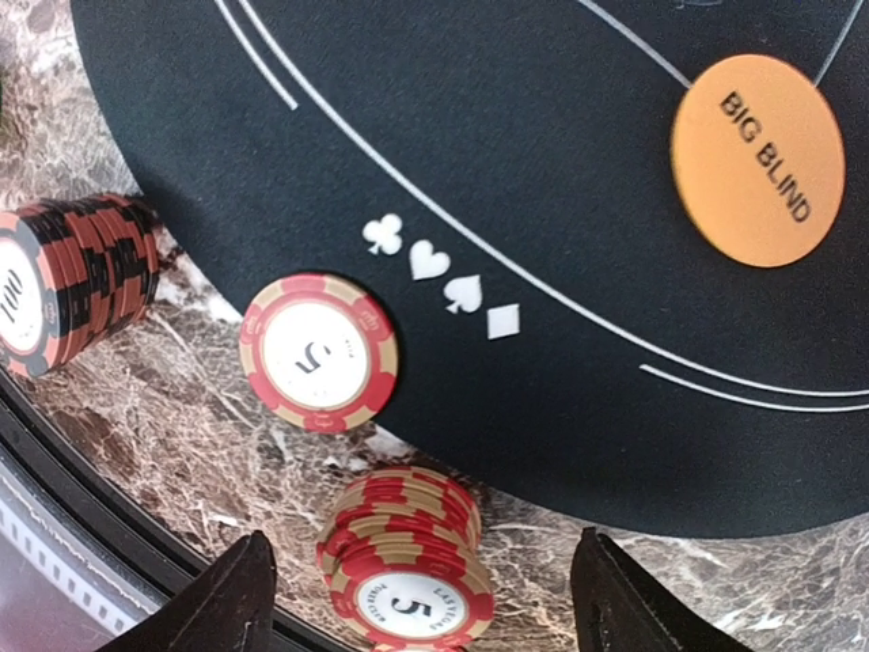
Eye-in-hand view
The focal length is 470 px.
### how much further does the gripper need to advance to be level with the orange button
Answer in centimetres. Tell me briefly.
2.6 cm along the approach axis.

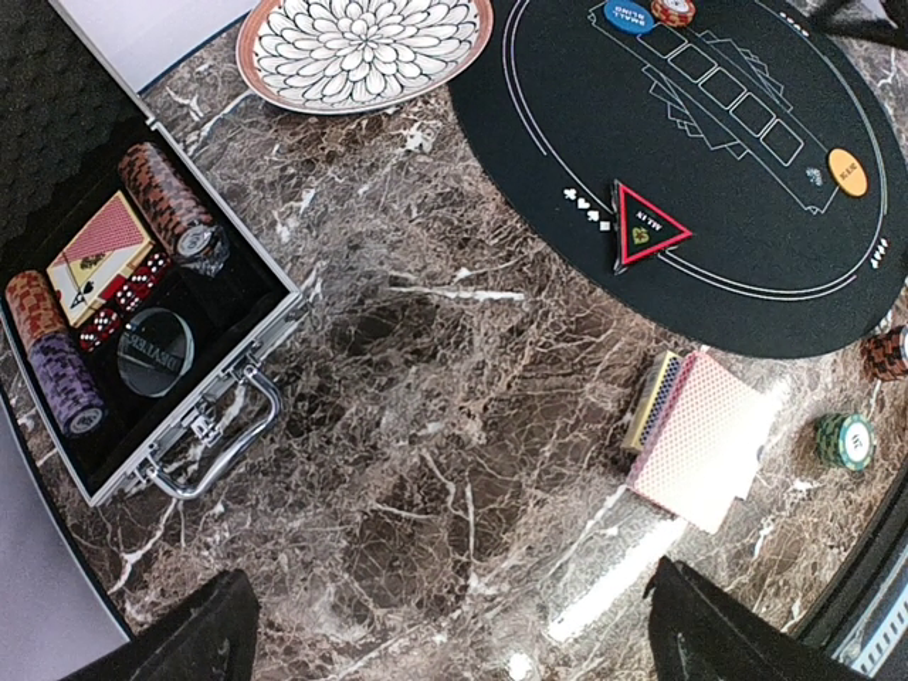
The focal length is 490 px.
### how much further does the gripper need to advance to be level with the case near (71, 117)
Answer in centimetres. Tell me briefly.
22.8 cm along the approach axis.

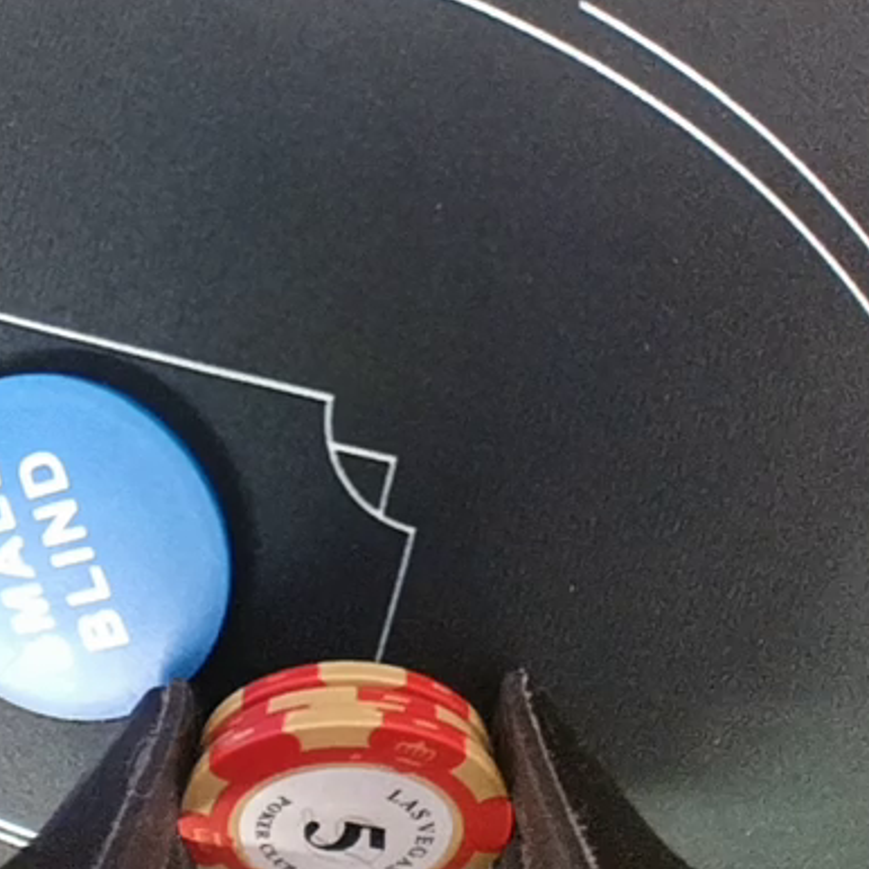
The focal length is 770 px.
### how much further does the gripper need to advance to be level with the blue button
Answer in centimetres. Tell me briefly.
0.9 cm along the approach axis.

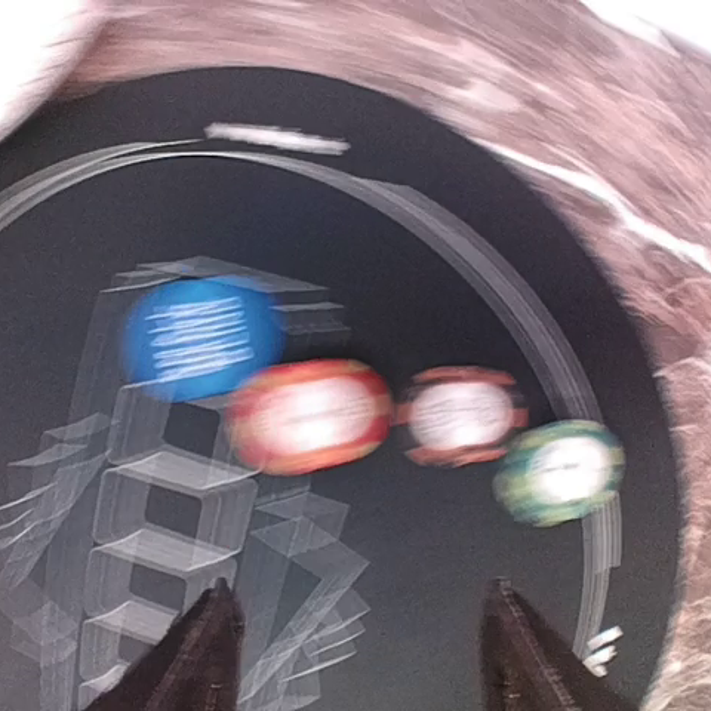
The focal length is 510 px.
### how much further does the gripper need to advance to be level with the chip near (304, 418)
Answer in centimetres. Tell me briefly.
10.1 cm along the approach axis.

